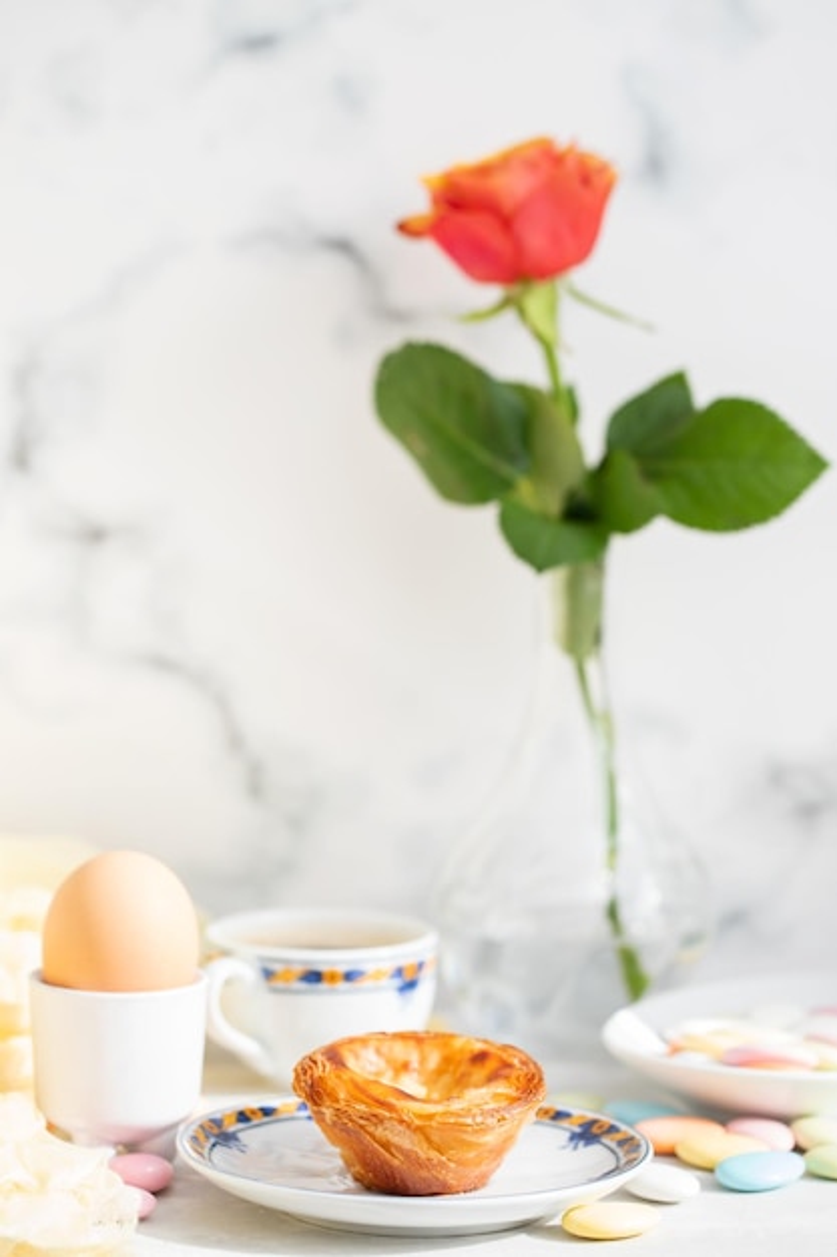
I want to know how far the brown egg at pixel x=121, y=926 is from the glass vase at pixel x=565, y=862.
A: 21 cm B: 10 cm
A
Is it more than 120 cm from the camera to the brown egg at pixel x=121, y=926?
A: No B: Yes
A
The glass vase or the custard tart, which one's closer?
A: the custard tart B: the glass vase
A
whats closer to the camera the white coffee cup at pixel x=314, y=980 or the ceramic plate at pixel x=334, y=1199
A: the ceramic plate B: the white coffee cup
A
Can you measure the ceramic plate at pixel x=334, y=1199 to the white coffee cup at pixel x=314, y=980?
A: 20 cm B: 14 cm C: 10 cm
B
